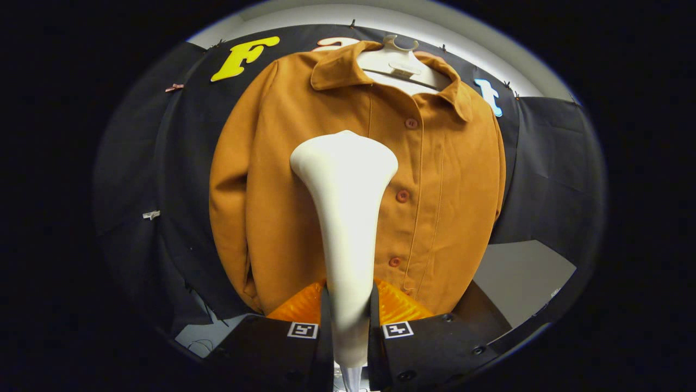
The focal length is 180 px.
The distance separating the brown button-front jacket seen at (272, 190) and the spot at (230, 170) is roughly 6.1 centimeters.
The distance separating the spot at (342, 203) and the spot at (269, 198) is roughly 10.9 centimeters.
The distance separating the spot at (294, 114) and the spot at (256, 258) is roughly 20.3 centimeters.
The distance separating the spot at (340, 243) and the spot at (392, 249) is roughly 12.7 centimeters.
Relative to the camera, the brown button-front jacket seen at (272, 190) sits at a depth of 18.4 centimeters.
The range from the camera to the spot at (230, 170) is 16.8 centimeters.
